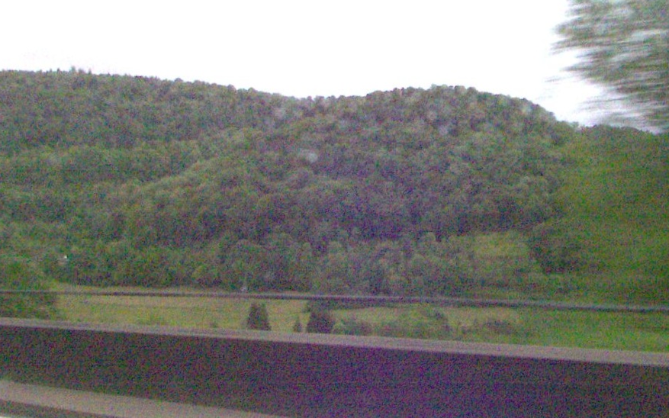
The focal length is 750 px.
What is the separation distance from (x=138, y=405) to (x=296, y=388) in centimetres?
189

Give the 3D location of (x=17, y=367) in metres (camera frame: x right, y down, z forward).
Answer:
(-3.92, 1.89, 9.39)

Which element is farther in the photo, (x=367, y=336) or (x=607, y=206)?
(x=607, y=206)

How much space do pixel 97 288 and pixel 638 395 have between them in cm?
632

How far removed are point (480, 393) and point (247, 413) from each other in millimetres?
2430

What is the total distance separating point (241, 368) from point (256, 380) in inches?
8.3

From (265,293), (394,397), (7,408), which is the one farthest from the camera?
(7,408)

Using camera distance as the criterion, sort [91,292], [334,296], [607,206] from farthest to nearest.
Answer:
[607,206], [91,292], [334,296]

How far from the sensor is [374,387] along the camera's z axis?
6394 millimetres

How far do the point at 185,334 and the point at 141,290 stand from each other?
3.31 ft

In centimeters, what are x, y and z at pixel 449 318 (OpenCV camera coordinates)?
(98, 89, 626)

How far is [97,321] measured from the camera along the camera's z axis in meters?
9.18

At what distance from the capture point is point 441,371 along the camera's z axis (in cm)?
608

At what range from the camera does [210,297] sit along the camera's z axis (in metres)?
7.84

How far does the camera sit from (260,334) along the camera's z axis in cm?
750

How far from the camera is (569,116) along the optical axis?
26.9 meters

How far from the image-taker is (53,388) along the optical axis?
8.80m

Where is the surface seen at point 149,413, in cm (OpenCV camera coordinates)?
(-179, 192, 726)

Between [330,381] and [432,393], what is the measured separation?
1.02 m

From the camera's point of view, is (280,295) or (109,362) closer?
(280,295)

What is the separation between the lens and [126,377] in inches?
324

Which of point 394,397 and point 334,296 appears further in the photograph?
point 334,296

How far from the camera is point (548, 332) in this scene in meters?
13.5
